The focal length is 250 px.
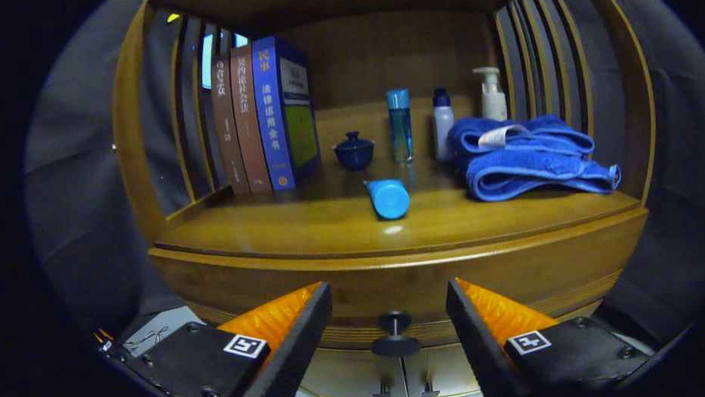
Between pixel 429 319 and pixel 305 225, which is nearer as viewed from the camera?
pixel 429 319

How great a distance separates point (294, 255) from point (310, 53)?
0.476 m

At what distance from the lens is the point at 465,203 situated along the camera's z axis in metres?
0.221

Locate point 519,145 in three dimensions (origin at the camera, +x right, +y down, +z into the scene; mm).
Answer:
(161, -59, 198)

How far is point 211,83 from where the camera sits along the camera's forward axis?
0.315 meters

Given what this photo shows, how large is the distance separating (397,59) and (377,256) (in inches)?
17.69

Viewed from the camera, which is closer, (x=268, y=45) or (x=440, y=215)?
(x=440, y=215)

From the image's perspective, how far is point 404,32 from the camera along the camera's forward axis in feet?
1.293

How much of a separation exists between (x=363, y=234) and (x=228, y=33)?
495 mm

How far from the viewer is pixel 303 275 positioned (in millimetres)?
168

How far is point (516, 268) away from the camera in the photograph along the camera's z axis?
0.143 m

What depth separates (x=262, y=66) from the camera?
301mm

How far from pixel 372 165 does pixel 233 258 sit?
30.1 cm

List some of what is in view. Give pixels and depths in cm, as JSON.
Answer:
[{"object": "towel", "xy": [533, 159], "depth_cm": 18.3}, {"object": "blue tube", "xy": [388, 198], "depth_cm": 20.6}, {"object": "countertop", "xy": [321, 227], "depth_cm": 22.3}]

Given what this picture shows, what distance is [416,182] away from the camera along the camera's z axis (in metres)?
0.307

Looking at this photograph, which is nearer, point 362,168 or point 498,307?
point 498,307

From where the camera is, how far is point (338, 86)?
460 mm

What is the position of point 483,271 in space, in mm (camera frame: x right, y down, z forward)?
(88, 59, 148)
